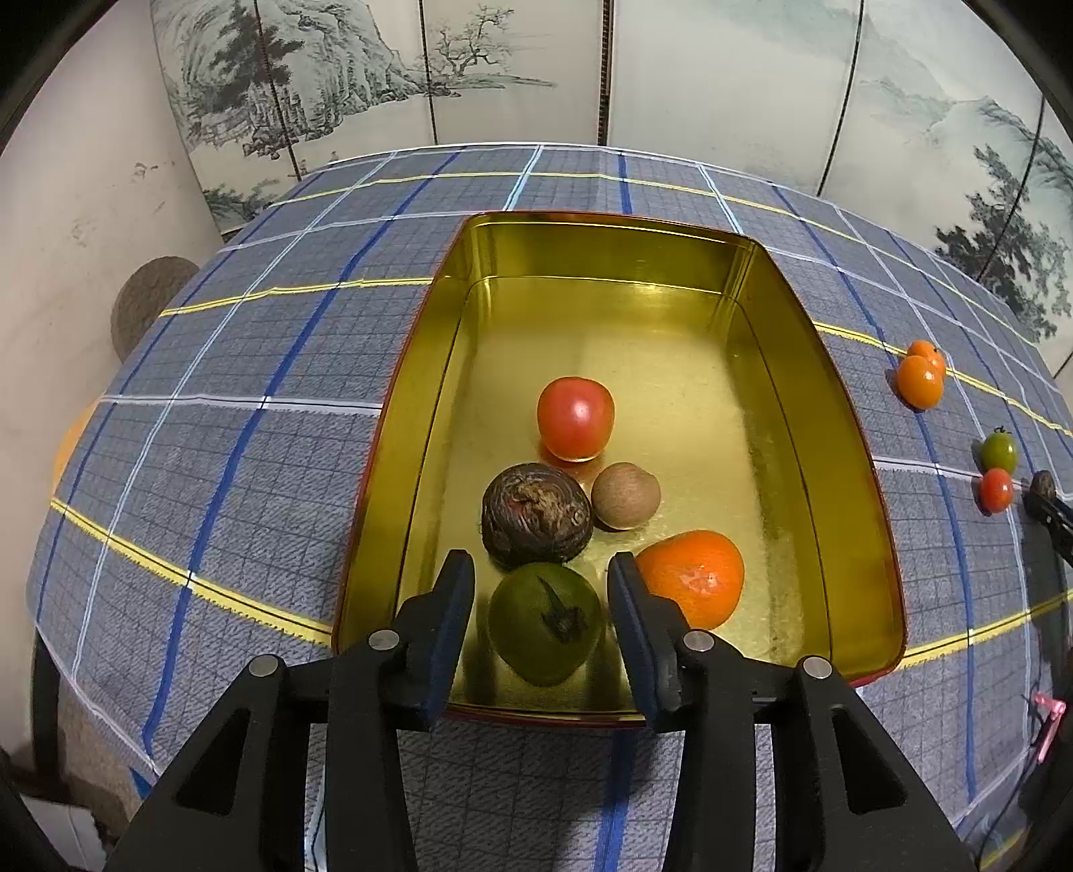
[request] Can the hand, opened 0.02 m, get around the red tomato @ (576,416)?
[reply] no
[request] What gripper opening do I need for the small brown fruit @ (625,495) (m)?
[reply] 0.026
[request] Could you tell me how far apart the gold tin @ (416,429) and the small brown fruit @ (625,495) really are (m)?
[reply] 0.085
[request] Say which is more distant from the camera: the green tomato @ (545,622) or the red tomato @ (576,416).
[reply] red tomato
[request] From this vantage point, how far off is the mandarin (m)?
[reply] 0.118
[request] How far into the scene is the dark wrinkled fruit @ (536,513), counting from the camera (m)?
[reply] 0.134
